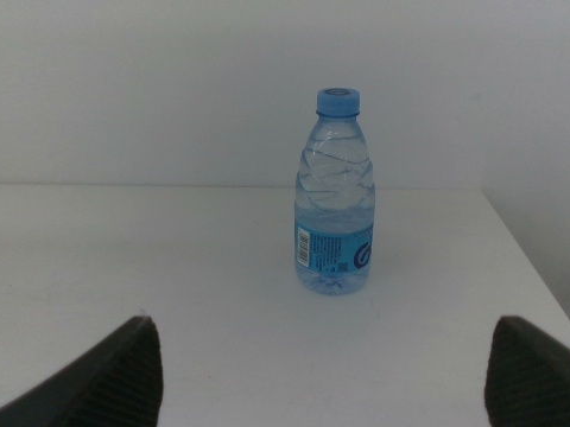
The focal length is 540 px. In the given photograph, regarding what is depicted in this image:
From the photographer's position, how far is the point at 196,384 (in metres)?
0.355

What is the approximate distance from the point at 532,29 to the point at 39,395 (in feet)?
1.980

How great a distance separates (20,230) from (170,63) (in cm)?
23.2

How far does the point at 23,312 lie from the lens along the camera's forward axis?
0.415 meters

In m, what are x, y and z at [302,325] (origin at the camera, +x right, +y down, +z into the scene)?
(0.013, 0.086, 0.413)

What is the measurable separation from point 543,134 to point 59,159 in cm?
56.5

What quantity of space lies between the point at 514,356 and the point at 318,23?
1.693 ft

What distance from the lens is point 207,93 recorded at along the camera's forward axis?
606 mm

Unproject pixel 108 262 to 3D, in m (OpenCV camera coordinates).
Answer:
(-0.157, 0.044, 0.485)

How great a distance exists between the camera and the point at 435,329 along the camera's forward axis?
41.2 centimetres

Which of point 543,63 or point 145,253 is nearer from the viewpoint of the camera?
point 145,253

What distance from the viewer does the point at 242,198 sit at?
61.9 cm

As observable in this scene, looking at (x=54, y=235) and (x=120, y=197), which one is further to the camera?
(x=120, y=197)

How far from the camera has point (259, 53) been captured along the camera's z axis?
0.584m

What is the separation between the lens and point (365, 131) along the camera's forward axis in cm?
62.0

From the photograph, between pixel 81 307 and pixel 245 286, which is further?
pixel 245 286

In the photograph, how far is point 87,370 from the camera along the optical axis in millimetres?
91
